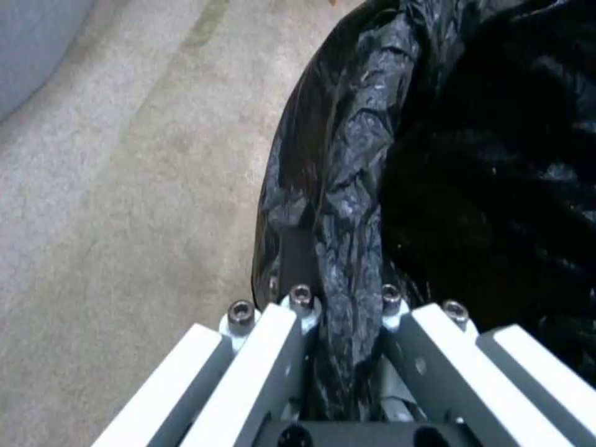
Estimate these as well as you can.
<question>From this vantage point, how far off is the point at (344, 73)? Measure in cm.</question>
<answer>12</answer>
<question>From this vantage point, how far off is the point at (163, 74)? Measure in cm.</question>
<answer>58</answer>
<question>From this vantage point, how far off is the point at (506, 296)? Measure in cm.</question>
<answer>22</answer>
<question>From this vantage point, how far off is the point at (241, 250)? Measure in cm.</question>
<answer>47</answer>
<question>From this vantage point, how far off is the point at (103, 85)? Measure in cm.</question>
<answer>52</answer>
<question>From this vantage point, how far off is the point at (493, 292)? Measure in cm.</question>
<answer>23</answer>
